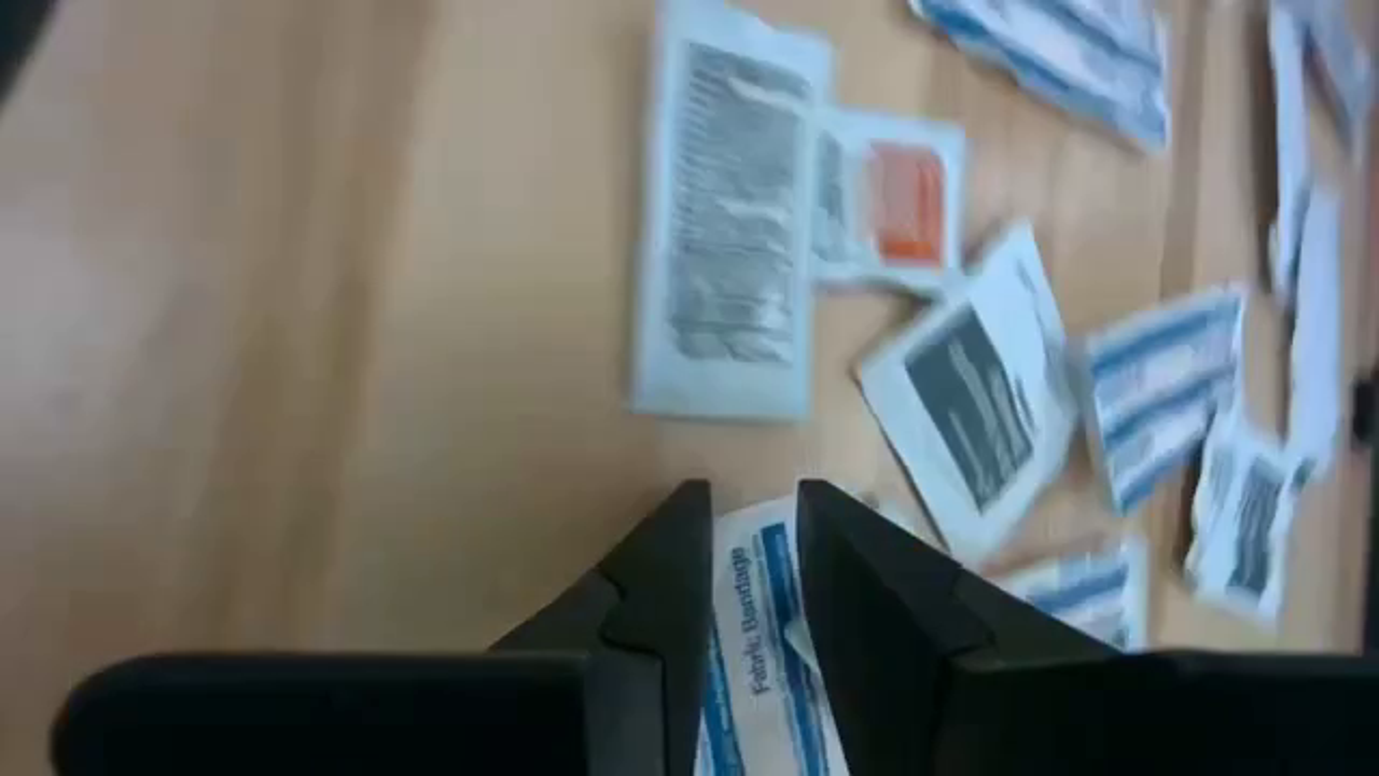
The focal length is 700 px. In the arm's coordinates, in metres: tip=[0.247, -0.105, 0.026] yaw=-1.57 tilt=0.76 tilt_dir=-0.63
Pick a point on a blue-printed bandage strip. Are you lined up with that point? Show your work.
Blue-printed bandage strip: at (753, 645)
Going straight down, the gripper lands at: (738, 518)
Offset right in the image ≈ 0.006 m
Offset up in the image ≈ -0.020 m
Image right, in the arm's axes = (cos(yaw), sin(yaw)) = (cos(-1.57), sin(-1.57)) = (0.001, -1.000)
Image up, in the arm's axes = (-sin(yaw), cos(yaw)) = (1.000, 0.001)
Move = offset right · image right + offset up · image up = 0.006 · (0.001, -1.000) + (-0.020) · (1.000, 0.001) = (-0.020, -0.006) m
Target = tip + move = (0.247, -0.105) + (-0.020, -0.006) = (0.227, -0.111) m
Distance to move = √((-0.020)² + (-0.006)²) = 0.021 m
Lined up (within 0.02 m)? 0.021 ≥ 0.02, so no
